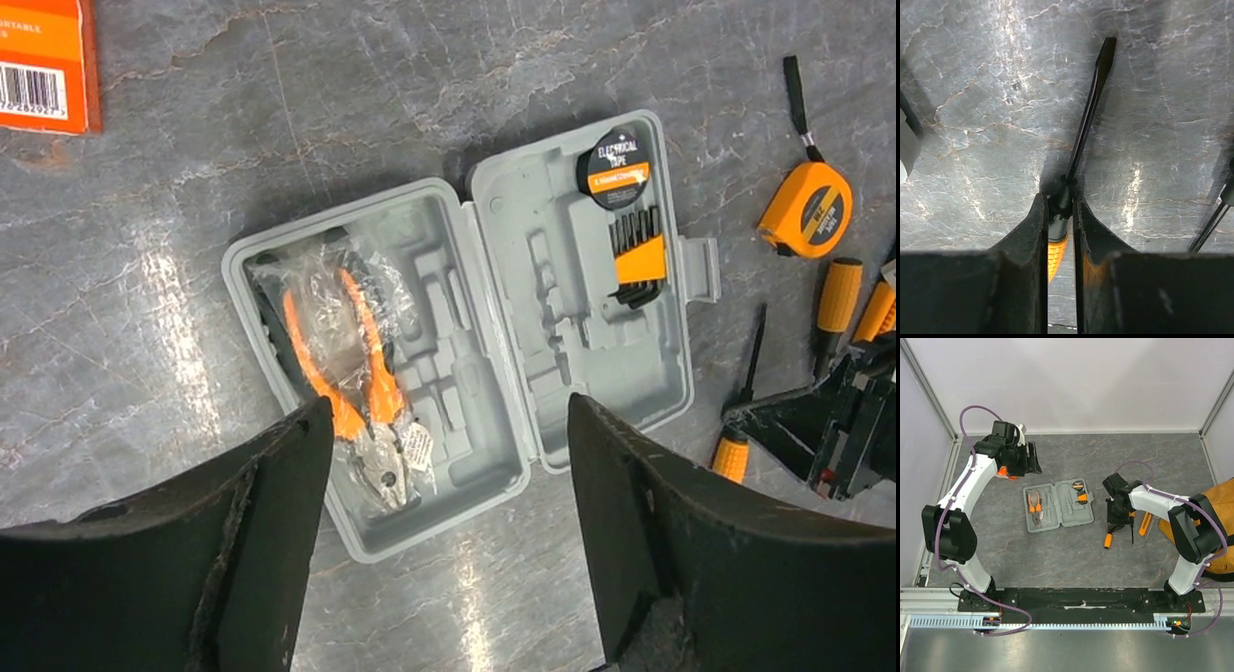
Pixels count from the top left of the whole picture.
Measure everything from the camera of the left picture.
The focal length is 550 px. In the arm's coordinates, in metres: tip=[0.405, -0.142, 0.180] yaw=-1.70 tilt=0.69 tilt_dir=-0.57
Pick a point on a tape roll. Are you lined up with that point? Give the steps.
Tape roll: at (615, 157)
Spot straight below the gripper: (359, 311)
Error right in the image ≈ 0.150 m
Error up in the image ≈ 0.079 m
Image right, in the arm's axes = (cos(yaw), sin(yaw)) = (cos(-1.70), sin(-1.70)) = (-0.129, -0.992)
Image up, in the arm's axes = (-sin(yaw), cos(yaw)) = (0.992, -0.129)
Move = error right × image right + error up × image up = 0.150 × (-0.129, -0.992) + 0.079 × (0.992, -0.129) = (0.059, -0.159) m
Target = tip + move = (0.405, -0.142) + (0.059, -0.159) = (0.464, -0.301) m
Length of the move = √(0.059² + (-0.159)²) = 0.170 m
Lined up (within 0.02 m)? 0.170 ≥ 0.02, so no
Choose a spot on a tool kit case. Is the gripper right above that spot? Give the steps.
Tool kit case: at (493, 367)
Spot straight below the gripper: (359, 311)
Error right in the image ≈ 0.079 m
Error up in the image ≈ -0.040 m
Image right, in the arm's axes = (cos(yaw), sin(yaw)) = (cos(-1.70), sin(-1.70)) = (-0.129, -0.992)
Image up, in the arm's axes = (-sin(yaw), cos(yaw)) = (0.992, -0.129)
Move = error right × image right + error up × image up = 0.079 × (-0.129, -0.992) + (-0.040) × (0.992, -0.129) = (-0.050, -0.073) m
Target = tip + move = (0.405, -0.142) + (-0.050, -0.073) = (0.355, -0.215) m
Length of the move = √((-0.050)² + (-0.073)²) = 0.088 m
Lined up (within 0.02 m)? 0.088 ≥ 0.02, so no
